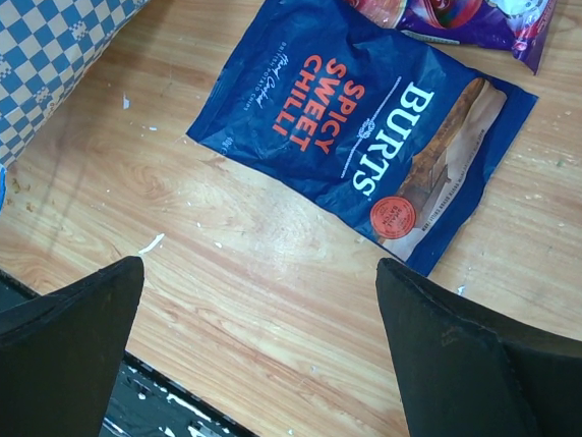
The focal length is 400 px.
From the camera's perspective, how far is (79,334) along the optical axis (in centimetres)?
10.1

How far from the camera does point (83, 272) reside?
0.395 metres

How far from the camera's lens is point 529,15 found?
0.753 ft

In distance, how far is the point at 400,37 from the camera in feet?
0.814

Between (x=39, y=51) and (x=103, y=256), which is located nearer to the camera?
(x=39, y=51)

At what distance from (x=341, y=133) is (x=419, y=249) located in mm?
94

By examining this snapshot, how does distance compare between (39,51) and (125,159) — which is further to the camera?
(125,159)

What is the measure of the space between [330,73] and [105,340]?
20.4 centimetres

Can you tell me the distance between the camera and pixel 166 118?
0.354m

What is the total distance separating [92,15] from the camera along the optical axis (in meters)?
0.267

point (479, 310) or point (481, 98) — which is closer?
point (479, 310)

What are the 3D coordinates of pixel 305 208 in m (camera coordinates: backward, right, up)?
(-0.312, 0.011, 0.008)

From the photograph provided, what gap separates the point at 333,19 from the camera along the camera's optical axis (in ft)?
0.838

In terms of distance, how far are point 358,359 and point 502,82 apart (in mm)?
215

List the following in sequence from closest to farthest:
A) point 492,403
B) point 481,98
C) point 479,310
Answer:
1. point 492,403
2. point 479,310
3. point 481,98

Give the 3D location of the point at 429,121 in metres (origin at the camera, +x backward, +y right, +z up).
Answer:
(-0.251, 0.087, 0.061)

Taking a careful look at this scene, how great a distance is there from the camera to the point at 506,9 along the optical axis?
23.1cm

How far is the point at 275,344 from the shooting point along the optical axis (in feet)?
1.063

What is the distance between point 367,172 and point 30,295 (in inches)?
15.62

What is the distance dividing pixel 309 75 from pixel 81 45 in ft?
0.535

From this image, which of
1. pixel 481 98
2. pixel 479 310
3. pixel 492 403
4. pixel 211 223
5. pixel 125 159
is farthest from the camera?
pixel 125 159

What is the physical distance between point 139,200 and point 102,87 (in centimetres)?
12.1

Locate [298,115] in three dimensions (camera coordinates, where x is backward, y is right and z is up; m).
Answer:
(-0.264, 0.005, 0.069)
